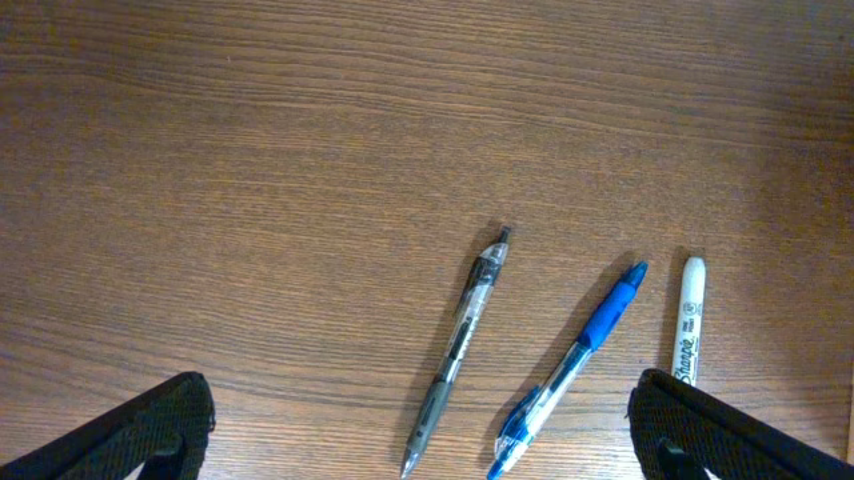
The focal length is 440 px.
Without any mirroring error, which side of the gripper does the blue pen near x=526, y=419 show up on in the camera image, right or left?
Right.

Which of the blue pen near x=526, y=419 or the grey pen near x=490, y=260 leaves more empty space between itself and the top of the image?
The blue pen.

